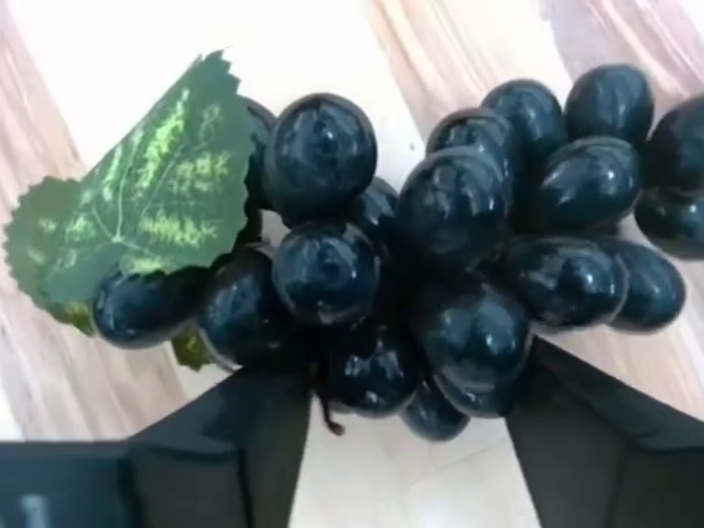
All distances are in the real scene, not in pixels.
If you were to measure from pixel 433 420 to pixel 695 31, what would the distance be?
5.00 inches

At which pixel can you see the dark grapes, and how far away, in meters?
(470, 251), 0.080 meters

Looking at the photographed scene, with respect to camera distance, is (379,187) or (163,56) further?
(163,56)

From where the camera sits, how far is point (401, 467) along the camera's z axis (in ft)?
0.41

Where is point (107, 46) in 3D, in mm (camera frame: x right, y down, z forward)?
(-67, -60, 130)

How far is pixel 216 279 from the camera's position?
8.9 centimetres

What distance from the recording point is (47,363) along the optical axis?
129mm

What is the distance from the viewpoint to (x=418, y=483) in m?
0.12

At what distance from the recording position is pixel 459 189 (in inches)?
3.01

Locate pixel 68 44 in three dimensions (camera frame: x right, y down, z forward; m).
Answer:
(-0.078, -0.060, 0.130)

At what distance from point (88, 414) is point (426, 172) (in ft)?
0.37

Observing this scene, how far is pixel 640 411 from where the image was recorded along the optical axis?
0.216 ft

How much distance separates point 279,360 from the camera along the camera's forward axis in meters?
0.09

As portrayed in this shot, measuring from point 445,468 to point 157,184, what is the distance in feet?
0.32

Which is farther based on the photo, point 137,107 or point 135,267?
point 137,107

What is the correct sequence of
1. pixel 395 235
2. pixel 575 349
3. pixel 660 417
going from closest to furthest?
pixel 660 417, pixel 395 235, pixel 575 349

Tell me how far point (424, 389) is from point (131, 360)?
3.25 inches

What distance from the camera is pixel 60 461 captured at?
1.38 inches
